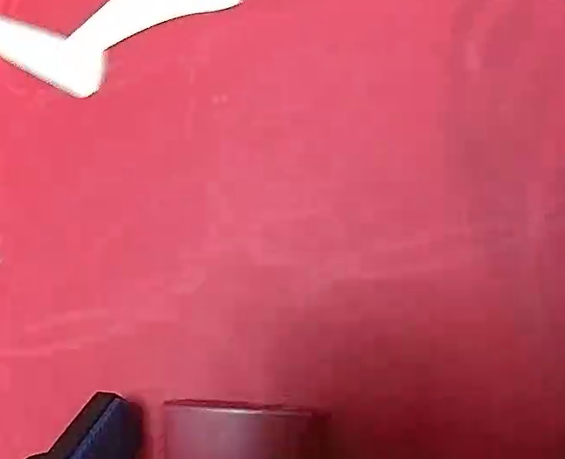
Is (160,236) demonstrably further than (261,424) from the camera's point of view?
Yes

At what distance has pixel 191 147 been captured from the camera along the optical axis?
5.17 inches

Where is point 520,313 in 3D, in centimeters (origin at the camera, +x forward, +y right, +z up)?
(10.8, 5.2, -1.8)

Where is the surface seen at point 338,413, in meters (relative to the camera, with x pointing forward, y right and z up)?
(0.109, 0.011, -0.039)

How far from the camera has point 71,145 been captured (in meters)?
0.138

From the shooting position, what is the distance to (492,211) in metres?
0.115

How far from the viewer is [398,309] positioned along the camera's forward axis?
11.3 centimetres

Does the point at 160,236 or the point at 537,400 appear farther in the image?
the point at 160,236

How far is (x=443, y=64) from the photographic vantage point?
5.00 inches

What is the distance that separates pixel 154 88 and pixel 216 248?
0.158 feet

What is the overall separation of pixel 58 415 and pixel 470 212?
110 millimetres

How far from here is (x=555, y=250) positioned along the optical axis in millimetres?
110

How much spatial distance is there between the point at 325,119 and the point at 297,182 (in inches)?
0.68

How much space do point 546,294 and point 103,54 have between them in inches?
5.25

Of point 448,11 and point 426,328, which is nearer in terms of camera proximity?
point 426,328

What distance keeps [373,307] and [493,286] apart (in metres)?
0.027

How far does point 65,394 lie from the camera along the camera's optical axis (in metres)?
0.120

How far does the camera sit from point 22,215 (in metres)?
0.135

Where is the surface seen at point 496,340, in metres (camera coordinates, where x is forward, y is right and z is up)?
(0.108, 0.046, -0.024)

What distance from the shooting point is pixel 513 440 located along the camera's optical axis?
101 millimetres

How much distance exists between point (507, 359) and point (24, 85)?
15.3cm
